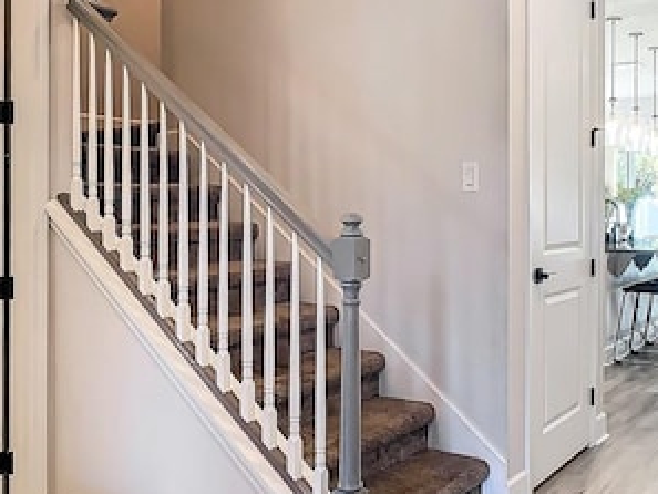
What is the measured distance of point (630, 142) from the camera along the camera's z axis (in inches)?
274

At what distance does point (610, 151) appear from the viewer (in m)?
9.98

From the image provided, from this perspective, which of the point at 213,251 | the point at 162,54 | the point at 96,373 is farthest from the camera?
the point at 162,54

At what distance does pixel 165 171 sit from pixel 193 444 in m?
0.89

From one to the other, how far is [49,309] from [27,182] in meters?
0.46

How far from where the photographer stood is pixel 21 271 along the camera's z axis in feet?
9.58

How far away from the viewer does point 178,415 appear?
2524 mm

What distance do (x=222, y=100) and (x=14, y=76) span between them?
3.93 feet

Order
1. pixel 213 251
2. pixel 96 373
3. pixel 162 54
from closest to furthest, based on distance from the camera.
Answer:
pixel 96 373 < pixel 213 251 < pixel 162 54

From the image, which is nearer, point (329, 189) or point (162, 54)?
point (329, 189)

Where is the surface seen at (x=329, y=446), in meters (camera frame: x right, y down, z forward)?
(0.01, 0.67, 2.67)

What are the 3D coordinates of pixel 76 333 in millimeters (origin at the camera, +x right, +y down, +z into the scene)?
(-884, 299, 2856)

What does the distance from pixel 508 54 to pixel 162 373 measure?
171cm

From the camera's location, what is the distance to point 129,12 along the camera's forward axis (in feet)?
14.4

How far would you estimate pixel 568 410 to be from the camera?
359cm

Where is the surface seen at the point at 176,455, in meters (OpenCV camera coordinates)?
(-0.47, 0.65, 2.55)

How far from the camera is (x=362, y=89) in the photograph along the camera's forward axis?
3.39 meters

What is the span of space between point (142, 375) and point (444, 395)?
1.24 meters

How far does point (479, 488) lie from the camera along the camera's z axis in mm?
3096

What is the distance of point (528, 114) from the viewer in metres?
3.09

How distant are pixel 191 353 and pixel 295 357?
1.39 feet

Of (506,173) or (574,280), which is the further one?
(574,280)

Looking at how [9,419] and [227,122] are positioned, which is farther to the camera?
[227,122]
